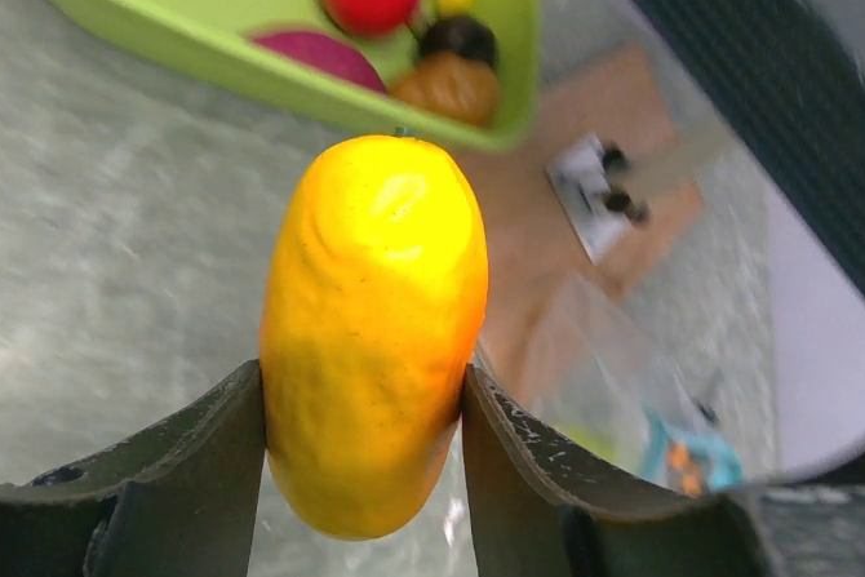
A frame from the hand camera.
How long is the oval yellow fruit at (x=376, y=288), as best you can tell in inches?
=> 4.0 in
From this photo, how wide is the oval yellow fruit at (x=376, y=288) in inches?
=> 1.9 in
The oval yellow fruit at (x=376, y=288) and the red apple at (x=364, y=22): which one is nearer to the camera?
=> The oval yellow fruit
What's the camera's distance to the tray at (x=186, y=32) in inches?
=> 11.0 in
